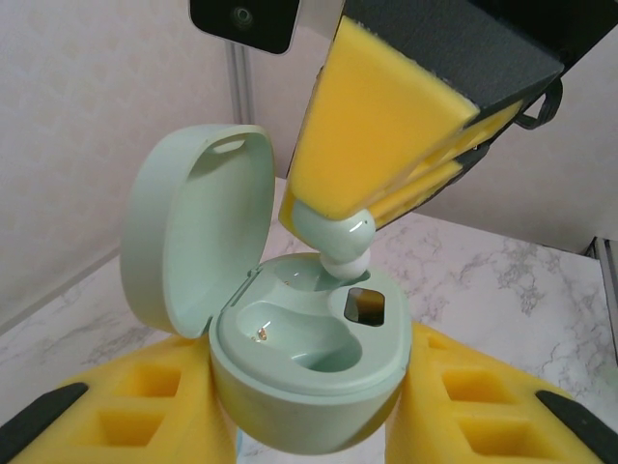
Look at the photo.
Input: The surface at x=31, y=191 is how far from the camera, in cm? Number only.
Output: 50.1
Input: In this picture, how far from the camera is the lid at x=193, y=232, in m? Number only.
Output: 0.080
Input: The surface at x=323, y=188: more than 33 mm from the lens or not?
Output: Yes.
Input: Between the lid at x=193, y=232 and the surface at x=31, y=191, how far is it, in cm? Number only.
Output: 54.9
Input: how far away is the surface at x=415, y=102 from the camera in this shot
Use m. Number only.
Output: 0.073
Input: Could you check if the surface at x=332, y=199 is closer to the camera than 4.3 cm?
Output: No.
